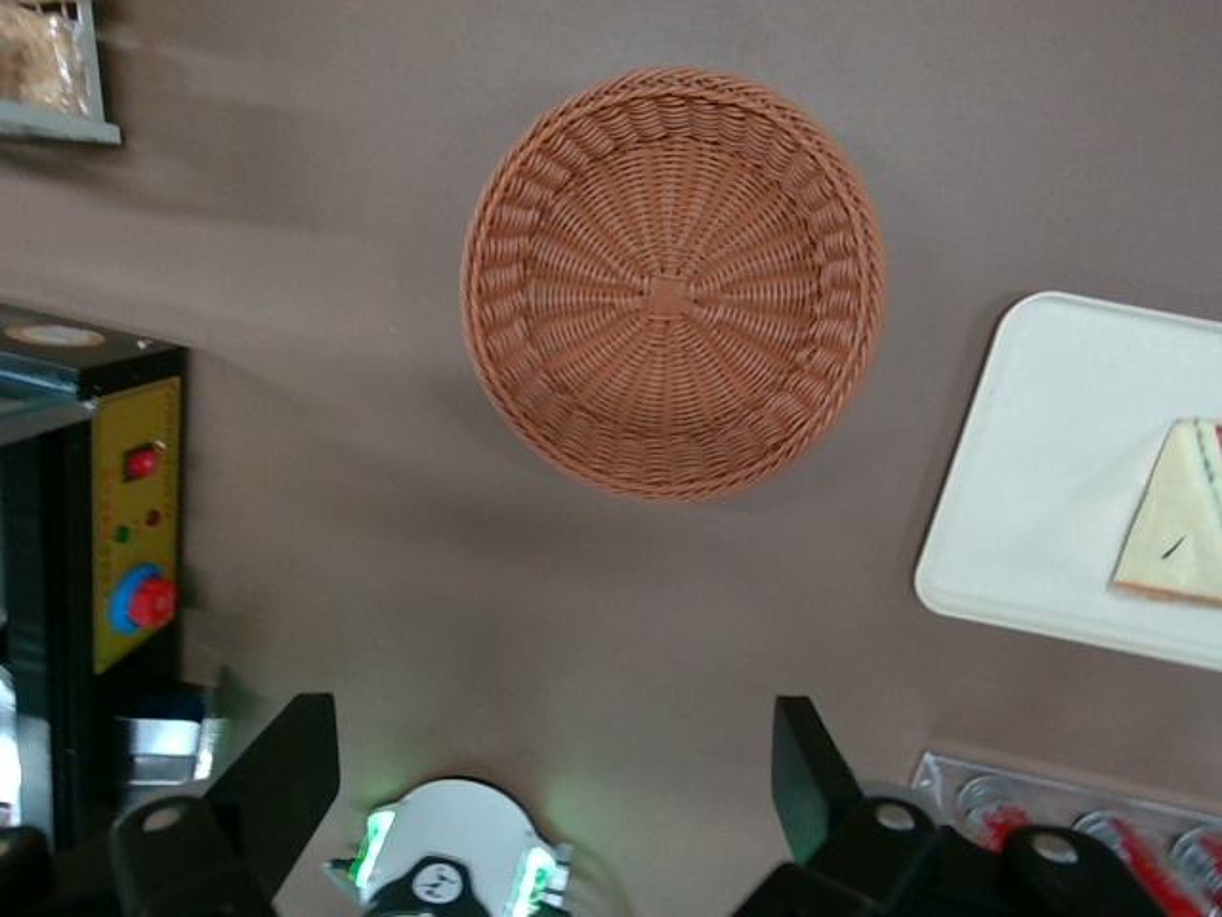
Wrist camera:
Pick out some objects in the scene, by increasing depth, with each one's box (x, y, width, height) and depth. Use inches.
1. black and yellow machine: [0, 306, 185, 542], 20.6 in
2. round wicker basket: [462, 69, 422, 432], 21.9 in
3. white tray: [915, 292, 307, 377], 22.1 in
4. clear plastic container: [911, 753, 311, 164], 25.4 in

